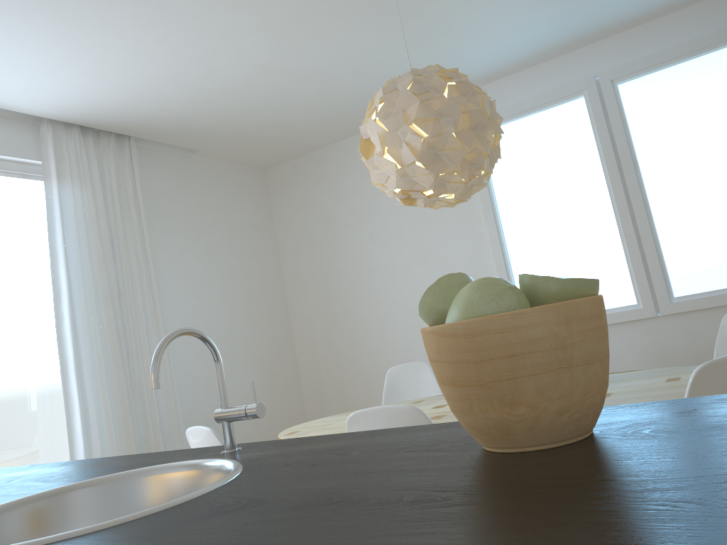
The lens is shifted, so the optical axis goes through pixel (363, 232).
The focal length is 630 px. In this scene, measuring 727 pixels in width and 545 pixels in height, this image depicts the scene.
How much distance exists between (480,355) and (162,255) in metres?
3.99

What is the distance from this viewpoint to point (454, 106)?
99.2 inches

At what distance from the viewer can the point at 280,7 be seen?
118 inches

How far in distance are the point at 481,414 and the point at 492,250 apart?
150 inches

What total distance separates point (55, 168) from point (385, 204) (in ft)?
7.62

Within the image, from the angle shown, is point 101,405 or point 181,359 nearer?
point 101,405

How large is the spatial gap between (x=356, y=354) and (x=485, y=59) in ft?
7.95

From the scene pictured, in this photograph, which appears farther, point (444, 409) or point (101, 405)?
point (101, 405)

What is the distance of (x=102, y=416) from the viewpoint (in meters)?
3.54

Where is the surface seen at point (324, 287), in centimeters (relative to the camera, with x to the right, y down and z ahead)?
(-32, 45, 517)

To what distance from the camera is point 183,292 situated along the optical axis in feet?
14.5

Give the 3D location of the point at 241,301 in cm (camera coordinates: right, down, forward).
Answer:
(-95, 53, 488)

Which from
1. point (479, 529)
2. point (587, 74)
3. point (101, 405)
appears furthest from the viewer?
point (587, 74)

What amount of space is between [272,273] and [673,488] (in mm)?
4946

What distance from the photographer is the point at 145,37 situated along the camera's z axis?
9.97 ft

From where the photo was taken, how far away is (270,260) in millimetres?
5305

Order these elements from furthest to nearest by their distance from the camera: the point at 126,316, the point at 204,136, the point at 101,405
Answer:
the point at 204,136
the point at 126,316
the point at 101,405

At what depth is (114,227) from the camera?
3.96 meters

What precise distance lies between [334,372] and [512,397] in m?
4.58

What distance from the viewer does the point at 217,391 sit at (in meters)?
4.45

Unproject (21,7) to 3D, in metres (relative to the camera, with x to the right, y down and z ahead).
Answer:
(-1.43, -0.95, 2.63)

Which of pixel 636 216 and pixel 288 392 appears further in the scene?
pixel 288 392

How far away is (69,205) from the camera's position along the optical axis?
3740 mm
